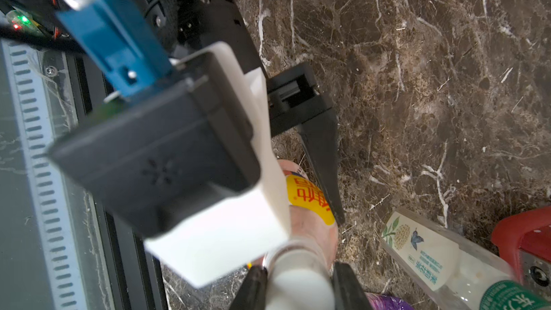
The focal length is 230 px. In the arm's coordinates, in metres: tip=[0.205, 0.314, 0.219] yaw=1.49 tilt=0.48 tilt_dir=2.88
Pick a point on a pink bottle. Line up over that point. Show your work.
Pink bottle: pixel (299, 299)
Where the gripper would land: (301, 277)
Gap right in the picture ≈ -0.002 m
Gap up in the picture ≈ -0.003 m
Picture right, in the arm's axes = (cos(yaw), sin(yaw)) = (cos(1.49), sin(1.49)) = (0.081, 0.997)
Picture up, in the arm's axes = (-sin(yaw), cos(yaw)) = (-0.997, 0.081)
Move = gap right × picture right + gap up × picture up = -0.002 × (0.081, 0.997) + (-0.003) × (-0.997, 0.081) = (0.003, -0.002) m
Target = tip + move = (0.205, 0.314) + (0.003, -0.002) = (0.208, 0.312) m
Distance to move = √(0.003² + (-0.002)²) = 0.004 m
Lined up before the move (within 0.02 m)? 0.004 < 0.02, so yes
